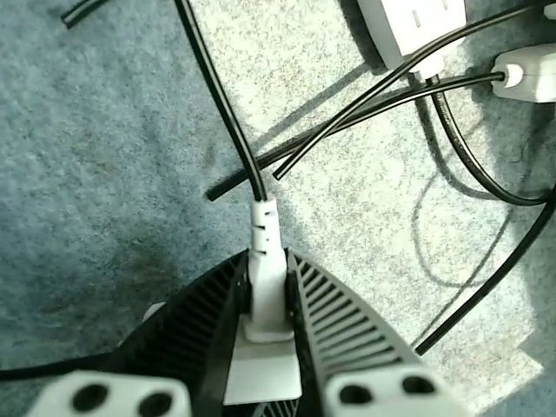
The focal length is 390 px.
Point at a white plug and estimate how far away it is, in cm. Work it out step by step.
Position in the image: (527, 67)
Edges: (524, 48), (524, 100)
Size in pixels = 100 - 48 = 52 px
Physical size ≈ 2.3 cm
Distance = focal length × physical size / size in pixels = 390 × 2.3 / 52 = 17.2 cm
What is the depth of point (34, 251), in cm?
15.2
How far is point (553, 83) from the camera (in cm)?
17.2
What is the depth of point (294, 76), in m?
0.165
